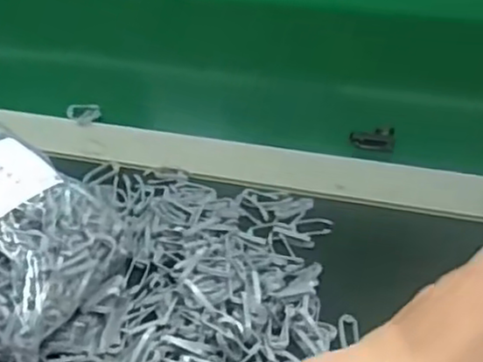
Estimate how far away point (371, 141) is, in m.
0.541
